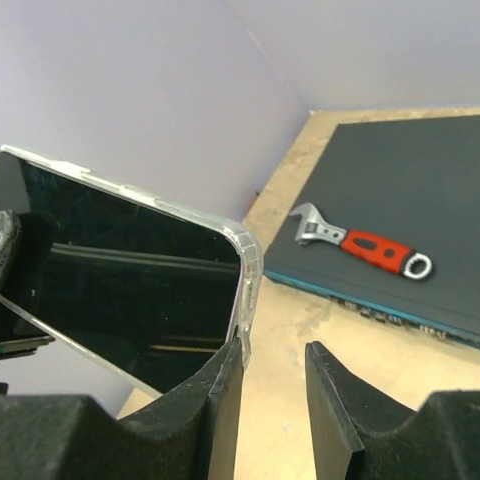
[request] Is the red-handled wrench near <364, 245> on the gripper's right or left side?
[reply] right
[request] How far must the end effector move forward until its tips are level with the red-handled wrench near <364, 245> in cm?
[reply] 29.5
